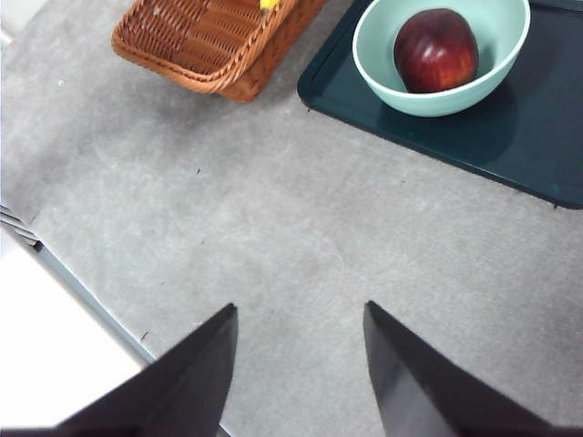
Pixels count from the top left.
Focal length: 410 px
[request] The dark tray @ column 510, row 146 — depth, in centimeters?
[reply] ~29.7 cm
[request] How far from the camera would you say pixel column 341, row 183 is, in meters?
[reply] ~0.338 m
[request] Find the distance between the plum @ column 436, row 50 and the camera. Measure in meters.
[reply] ~0.286 m
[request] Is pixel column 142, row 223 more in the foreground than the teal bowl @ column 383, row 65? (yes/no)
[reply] No
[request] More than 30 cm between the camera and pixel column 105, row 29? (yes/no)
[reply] Yes
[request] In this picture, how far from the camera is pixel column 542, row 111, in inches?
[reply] ~11.8 in
